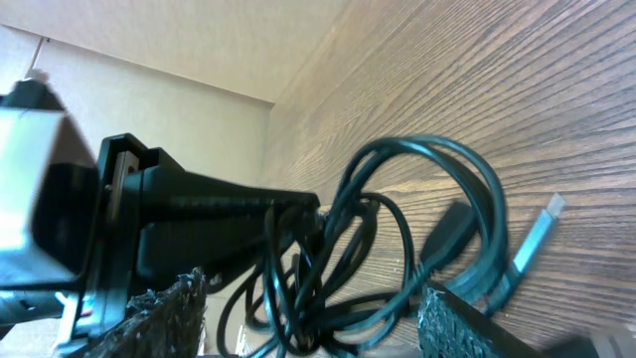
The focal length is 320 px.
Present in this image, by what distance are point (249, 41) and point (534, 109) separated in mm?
634

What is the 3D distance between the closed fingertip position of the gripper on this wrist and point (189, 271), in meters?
0.070

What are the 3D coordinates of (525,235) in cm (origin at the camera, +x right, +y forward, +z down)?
(14.6, 22.4, 4.0)

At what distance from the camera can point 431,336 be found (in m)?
0.085

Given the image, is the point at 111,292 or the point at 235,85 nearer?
the point at 111,292

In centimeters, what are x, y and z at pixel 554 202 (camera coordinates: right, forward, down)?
(15.7, 21.0, 1.6)

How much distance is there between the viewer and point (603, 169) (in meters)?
0.188

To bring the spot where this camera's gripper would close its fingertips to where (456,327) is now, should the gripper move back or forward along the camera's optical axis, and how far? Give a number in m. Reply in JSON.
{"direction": "back", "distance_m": 0.024}

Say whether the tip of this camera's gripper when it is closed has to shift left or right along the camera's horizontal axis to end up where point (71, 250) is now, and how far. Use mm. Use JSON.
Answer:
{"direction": "left", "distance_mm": 79}

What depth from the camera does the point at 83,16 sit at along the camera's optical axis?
71.1cm

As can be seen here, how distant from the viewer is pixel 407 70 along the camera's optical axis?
0.386 metres

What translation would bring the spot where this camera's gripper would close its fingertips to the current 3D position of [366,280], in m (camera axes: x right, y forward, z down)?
(0.062, 0.297, 0.091)

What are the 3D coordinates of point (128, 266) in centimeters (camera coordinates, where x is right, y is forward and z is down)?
(-7.4, 12.7, 3.5)

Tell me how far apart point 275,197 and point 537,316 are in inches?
7.50

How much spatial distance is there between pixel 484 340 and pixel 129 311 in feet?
0.396

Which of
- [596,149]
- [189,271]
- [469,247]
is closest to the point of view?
[189,271]

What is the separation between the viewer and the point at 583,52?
0.684 ft

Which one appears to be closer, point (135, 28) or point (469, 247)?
point (469, 247)

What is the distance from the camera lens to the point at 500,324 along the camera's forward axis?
0.229m

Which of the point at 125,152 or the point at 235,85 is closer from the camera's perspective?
the point at 125,152

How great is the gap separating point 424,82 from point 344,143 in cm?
18.4

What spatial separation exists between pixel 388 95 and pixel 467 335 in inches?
15.11

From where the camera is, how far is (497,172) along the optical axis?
252mm

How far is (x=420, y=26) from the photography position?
378 millimetres

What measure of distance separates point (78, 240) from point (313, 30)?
657 mm

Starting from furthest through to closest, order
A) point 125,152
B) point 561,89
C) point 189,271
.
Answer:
point 561,89, point 125,152, point 189,271

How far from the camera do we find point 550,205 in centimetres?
21.2
